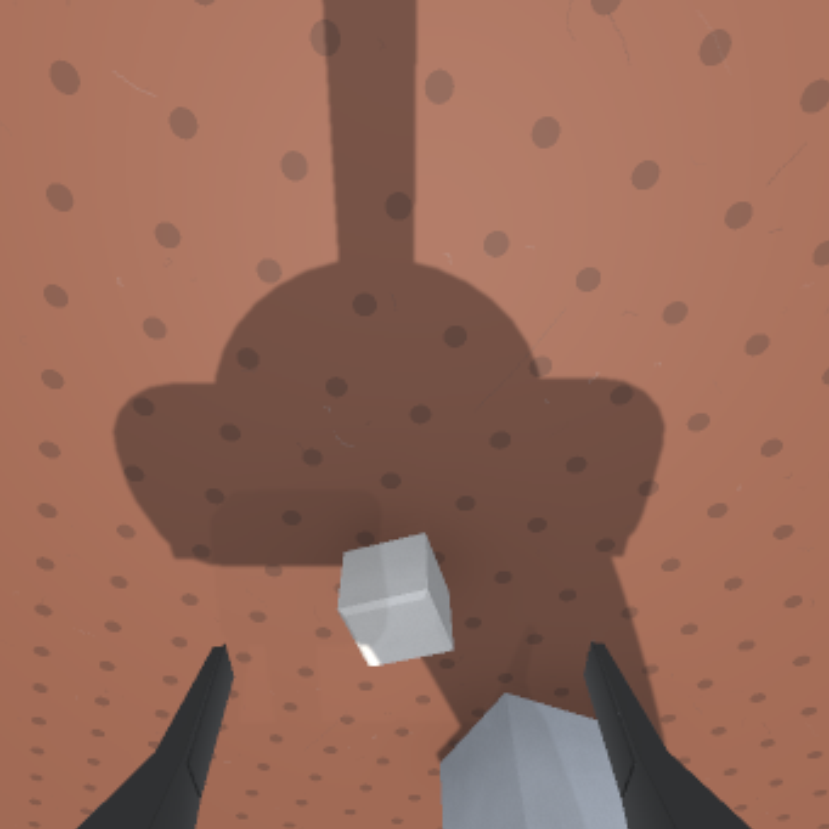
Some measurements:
Prompt: Determine whether the cube at (395, 601) is within 3 cm of the end-effector fingertips. Answer in JSON.
Response: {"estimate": true}

Prompt: Which is closer to the manipulator's fingertips, pixel (489, 32) or the block at (536, 822)? Answer in JSON.
Response: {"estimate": "block at (536, 822)"}

